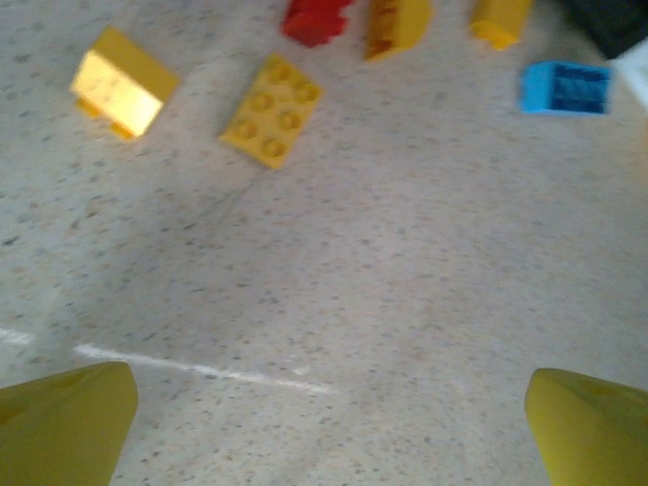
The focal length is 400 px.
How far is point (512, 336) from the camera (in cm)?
32.7
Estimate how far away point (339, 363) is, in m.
0.262
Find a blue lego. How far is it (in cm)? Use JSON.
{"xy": [566, 88], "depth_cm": 26.4}
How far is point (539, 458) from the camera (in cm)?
37.8
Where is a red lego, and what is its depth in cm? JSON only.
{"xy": [315, 18], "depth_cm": 18.1}
